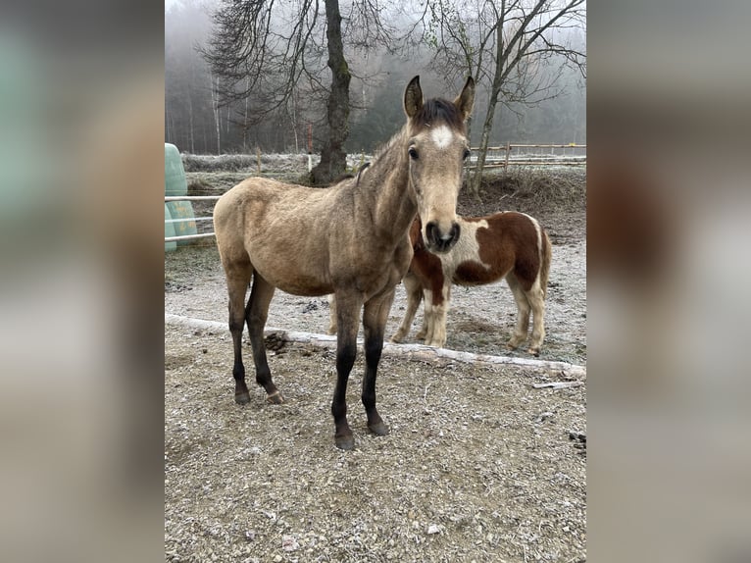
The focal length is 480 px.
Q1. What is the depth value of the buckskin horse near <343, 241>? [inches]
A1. 85.8 in.

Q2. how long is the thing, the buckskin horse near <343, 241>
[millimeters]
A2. It's 1820 mm long.

